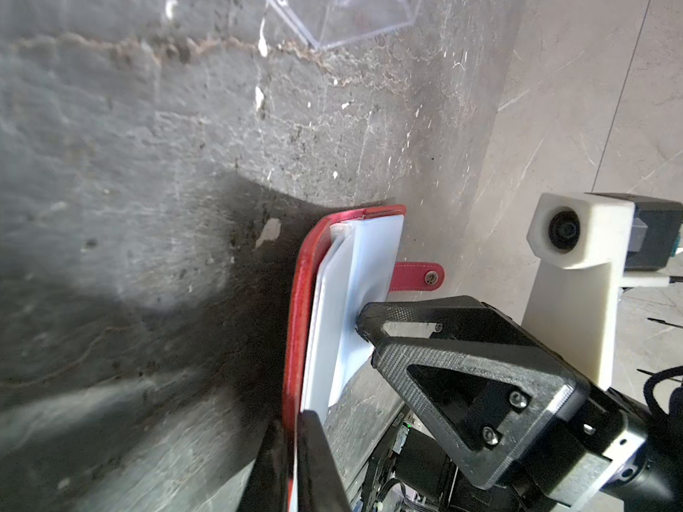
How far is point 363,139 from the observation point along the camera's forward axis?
15.4cm

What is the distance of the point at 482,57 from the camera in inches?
15.05

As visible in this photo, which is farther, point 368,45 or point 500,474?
point 500,474

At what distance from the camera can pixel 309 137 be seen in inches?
4.51

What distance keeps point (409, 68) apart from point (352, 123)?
72 millimetres

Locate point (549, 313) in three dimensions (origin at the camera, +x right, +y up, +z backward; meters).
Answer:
(0.108, -0.029, -0.189)

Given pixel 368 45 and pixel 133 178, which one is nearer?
pixel 133 178

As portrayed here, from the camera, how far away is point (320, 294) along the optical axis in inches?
4.61

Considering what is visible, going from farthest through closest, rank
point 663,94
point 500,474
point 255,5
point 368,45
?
point 663,94 > point 500,474 > point 368,45 > point 255,5

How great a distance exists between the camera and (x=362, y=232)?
0.163m

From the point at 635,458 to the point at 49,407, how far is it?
0.253 m

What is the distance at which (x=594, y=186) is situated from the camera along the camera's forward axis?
0.652 m

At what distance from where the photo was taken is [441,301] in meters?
0.202

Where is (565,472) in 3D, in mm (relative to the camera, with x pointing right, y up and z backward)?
(95, -87, -156)

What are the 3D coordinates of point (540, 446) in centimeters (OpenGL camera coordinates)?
(9.1, -8.3, -16.7)

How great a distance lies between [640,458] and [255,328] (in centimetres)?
20.9

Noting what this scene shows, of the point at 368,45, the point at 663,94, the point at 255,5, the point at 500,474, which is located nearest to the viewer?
the point at 255,5

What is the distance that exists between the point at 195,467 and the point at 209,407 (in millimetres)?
19

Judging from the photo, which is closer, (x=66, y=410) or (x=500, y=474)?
(x=66, y=410)

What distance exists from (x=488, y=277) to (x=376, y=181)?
600mm

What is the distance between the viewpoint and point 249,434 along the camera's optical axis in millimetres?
123

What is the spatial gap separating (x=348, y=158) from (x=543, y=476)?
0.161m

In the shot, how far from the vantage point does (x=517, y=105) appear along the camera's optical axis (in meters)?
0.694
